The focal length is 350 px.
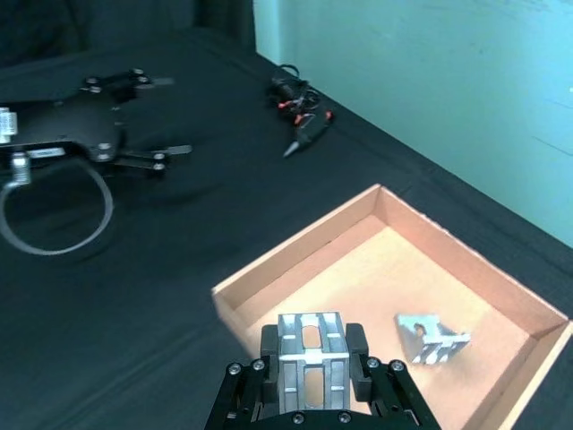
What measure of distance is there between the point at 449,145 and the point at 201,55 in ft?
1.705

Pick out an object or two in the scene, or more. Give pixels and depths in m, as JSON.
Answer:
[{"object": "angle iron", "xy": [312, 357], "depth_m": 0.146}]

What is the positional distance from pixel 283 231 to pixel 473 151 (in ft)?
1.685

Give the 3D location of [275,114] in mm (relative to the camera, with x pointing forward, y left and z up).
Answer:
(510, 15, 147)

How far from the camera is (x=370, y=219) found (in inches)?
15.03

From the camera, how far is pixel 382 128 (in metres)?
0.848

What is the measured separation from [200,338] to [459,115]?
25.10 inches

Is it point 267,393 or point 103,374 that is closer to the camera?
point 267,393

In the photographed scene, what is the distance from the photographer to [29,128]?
268 mm

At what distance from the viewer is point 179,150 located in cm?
29.9

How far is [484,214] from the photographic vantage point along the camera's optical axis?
1.299ft

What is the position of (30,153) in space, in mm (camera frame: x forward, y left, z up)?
(271, 198, 48)

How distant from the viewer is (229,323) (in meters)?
0.285

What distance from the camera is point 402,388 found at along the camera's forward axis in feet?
0.416

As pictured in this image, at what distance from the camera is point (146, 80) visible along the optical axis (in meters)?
0.320

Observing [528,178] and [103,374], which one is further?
[528,178]

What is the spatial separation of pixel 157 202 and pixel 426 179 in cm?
31.7

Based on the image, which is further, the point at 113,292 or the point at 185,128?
the point at 185,128
